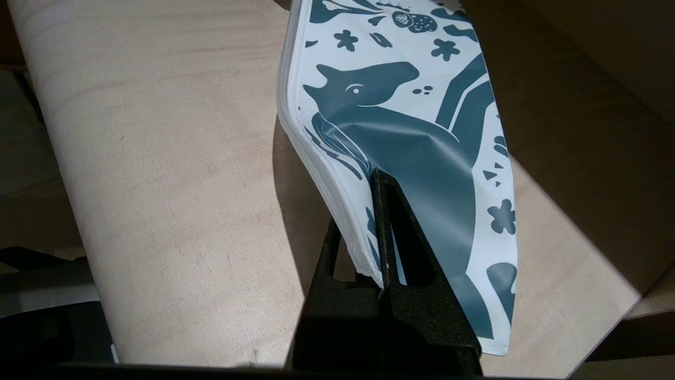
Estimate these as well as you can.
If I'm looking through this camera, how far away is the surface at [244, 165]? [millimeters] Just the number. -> 159
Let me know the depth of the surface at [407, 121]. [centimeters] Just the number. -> 13
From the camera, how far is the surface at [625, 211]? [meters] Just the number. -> 0.19
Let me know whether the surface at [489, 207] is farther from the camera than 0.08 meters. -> Yes
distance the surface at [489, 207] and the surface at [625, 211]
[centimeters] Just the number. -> 13
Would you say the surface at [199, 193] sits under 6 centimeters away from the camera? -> No
